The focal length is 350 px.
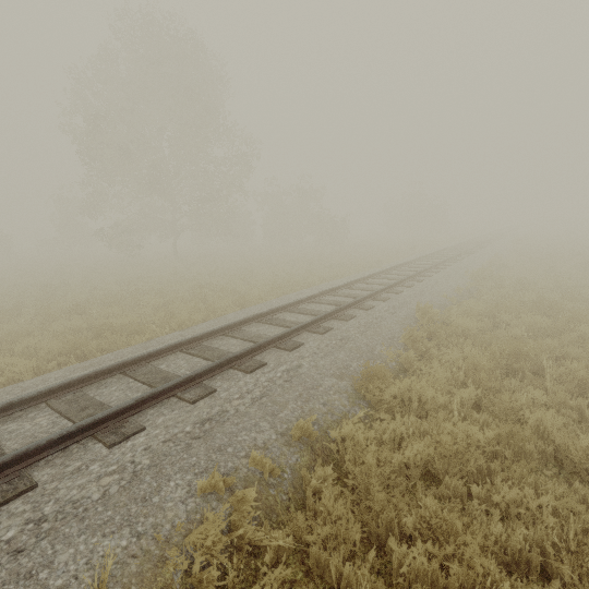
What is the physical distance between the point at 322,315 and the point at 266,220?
28.2 metres

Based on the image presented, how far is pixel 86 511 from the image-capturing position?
354 cm

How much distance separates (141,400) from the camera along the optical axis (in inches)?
197

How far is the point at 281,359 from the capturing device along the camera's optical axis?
22.2 ft

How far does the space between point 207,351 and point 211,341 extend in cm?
76

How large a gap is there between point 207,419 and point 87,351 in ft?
16.9

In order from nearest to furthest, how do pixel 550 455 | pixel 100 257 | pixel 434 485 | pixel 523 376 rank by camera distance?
pixel 434 485 < pixel 550 455 < pixel 523 376 < pixel 100 257

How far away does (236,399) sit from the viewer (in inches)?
214

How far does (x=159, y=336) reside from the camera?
960 cm

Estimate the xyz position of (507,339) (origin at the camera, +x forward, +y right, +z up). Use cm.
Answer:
(768, 464, -98)

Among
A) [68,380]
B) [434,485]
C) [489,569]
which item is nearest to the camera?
[489,569]

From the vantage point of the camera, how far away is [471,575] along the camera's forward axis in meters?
3.00

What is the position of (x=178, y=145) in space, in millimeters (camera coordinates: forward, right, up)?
(24355, -8226, 10527)

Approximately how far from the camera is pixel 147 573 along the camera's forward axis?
3.02 m

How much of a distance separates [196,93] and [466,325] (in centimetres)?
2267

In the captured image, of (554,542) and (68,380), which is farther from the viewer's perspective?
(68,380)

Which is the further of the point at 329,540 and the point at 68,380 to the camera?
the point at 68,380

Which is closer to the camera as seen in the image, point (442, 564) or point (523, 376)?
point (442, 564)

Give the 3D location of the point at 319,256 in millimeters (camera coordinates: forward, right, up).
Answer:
(25205, 1747, 2739)

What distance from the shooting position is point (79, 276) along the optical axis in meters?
21.4

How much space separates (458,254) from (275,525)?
2056cm

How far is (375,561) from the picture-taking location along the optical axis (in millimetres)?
3412
